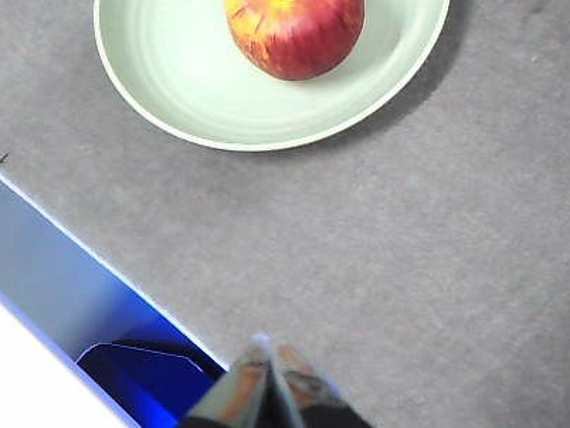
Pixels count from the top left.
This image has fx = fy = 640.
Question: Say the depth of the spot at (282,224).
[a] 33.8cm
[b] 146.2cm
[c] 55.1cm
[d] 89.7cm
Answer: a

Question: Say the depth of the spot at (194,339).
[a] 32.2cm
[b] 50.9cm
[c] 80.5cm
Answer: a

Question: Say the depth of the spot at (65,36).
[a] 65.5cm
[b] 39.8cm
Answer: b

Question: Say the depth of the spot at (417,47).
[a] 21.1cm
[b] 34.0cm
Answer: b

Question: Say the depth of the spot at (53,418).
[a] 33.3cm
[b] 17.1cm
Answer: a

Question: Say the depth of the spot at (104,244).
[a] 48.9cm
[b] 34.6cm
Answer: b

